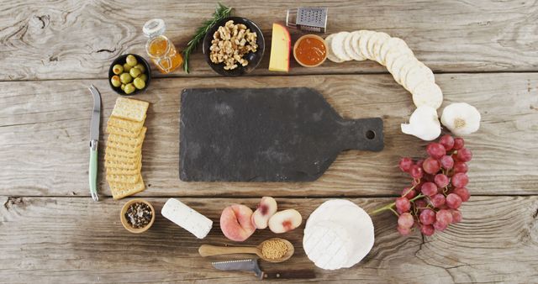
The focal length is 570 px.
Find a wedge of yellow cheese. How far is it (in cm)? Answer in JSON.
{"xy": [280, 49], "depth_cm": 104.7}
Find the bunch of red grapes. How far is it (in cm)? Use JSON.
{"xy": [435, 187], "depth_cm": 97.4}
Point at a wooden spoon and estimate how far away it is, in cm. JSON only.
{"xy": [246, 250], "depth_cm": 103.7}
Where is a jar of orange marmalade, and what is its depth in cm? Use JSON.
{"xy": [160, 46], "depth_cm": 104.1}
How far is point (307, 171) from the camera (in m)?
1.044
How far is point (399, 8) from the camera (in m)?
1.081
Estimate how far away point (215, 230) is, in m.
1.054
